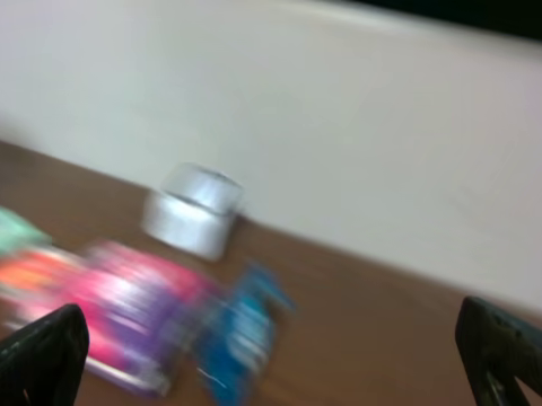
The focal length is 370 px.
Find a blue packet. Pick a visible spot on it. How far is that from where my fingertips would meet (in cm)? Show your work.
Where the fingertips would meet: pixel (264, 335), depth ≈ 9.5 cm
Blue packet: pixel (237, 340), depth ≈ 37.8 cm
Ahead = object depth − fingertip depth = 37.8 − 9.5 = 28.3 cm
Right of the fingertips ≈ -2.8 cm
Down from the fingertips ≈ 10.8 cm
Distance = √(ahead² + right² + down²) = √(28.3² + (-2.8)² + 10.8²) = 30.4 cm
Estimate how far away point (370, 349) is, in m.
0.412
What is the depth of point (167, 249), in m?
0.519
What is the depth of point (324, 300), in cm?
48.4
